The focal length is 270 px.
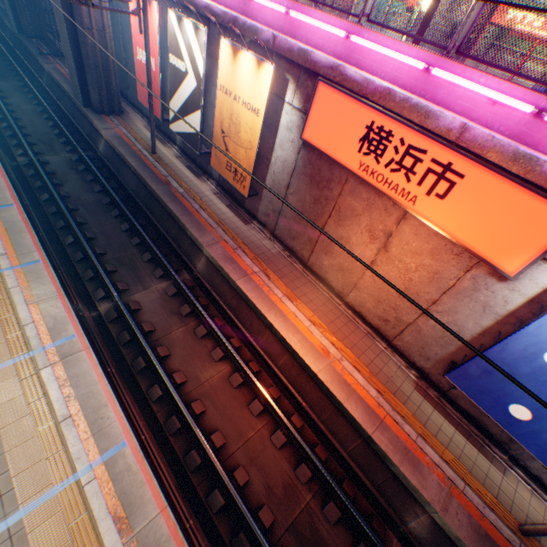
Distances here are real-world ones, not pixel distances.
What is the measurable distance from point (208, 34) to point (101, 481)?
13.8 metres

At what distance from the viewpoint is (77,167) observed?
540 inches

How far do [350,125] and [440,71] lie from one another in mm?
2115

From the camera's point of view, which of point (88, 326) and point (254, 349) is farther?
point (254, 349)

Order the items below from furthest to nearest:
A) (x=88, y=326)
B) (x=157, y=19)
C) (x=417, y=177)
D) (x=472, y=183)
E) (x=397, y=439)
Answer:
(x=157, y=19) → (x=88, y=326) → (x=397, y=439) → (x=417, y=177) → (x=472, y=183)

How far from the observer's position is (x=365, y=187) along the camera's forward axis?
7.76 metres

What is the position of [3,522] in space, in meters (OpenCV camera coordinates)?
(-4.56, 4.22, 4.63)

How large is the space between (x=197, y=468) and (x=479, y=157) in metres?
9.54

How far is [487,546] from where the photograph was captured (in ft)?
20.0

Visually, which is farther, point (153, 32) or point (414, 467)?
point (153, 32)

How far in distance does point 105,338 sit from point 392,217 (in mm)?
9270

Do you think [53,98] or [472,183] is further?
[53,98]

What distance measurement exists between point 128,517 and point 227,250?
770 centimetres

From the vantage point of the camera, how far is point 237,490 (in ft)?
21.8

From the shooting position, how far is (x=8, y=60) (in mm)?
20188

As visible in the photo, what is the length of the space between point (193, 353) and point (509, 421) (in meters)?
8.49

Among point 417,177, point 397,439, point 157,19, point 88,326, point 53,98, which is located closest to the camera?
point 417,177

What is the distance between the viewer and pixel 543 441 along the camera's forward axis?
20.0ft

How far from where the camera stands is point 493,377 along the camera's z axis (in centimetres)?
639

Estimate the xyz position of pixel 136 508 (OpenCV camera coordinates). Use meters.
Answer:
(-2.58, 4.41, 5.14)

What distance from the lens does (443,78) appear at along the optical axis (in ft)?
19.4

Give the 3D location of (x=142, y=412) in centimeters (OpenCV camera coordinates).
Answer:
(-356, 377, 743)

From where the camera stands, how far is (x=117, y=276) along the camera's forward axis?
9945mm
